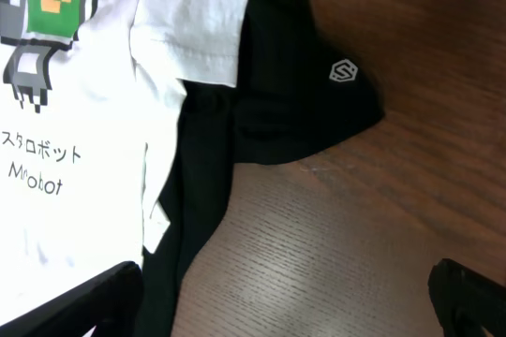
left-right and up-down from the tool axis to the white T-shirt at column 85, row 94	Left by 6 inches, up by 1 inch.
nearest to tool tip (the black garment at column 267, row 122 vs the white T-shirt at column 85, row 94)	The black garment.
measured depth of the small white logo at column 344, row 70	8 inches.
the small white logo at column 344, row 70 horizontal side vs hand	Right.
